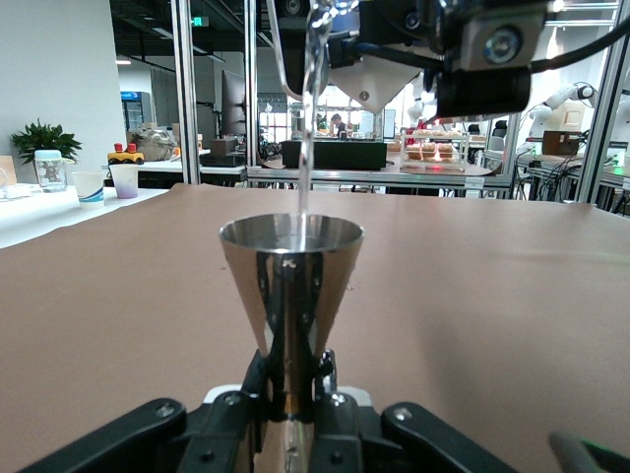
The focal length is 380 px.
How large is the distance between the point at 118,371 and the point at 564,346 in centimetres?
39.7

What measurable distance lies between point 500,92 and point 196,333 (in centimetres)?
31.8

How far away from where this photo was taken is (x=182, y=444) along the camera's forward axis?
0.106 m

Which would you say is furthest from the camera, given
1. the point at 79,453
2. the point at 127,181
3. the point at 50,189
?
the point at 50,189

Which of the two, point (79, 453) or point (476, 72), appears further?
point (476, 72)

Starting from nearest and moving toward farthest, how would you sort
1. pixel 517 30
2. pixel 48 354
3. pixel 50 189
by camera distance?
1. pixel 517 30
2. pixel 48 354
3. pixel 50 189

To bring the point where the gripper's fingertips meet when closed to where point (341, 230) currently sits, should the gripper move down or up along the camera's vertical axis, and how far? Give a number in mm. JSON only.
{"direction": "up", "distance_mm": 66}

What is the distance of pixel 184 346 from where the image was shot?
0.344m

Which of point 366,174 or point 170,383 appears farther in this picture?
point 366,174

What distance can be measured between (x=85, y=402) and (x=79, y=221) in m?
0.638

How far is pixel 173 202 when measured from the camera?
952 mm

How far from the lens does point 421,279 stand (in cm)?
51.0

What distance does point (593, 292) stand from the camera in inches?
18.86

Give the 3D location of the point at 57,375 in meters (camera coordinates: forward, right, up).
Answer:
(0.298, -0.206, -0.107)

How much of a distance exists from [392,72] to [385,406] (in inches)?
9.03

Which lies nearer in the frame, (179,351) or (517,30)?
(517,30)

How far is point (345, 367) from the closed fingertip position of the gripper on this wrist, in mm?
165

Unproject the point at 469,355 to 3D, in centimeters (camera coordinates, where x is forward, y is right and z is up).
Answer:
(34.0, 13.5, -10.3)

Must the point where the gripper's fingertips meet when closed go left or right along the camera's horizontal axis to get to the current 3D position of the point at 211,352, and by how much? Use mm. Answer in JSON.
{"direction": "left", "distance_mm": 84}

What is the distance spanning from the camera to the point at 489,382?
304 millimetres

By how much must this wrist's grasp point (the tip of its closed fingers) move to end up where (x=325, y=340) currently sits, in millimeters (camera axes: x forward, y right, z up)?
(-48, 13, 32)

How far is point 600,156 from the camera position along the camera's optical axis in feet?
3.376

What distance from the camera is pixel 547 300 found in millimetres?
454

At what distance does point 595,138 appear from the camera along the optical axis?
102.4 centimetres

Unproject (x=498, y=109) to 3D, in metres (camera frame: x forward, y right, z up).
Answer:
(0.178, 0.085, 0.061)

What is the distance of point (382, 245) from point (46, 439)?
50.9 cm

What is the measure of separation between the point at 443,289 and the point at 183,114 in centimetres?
95.7
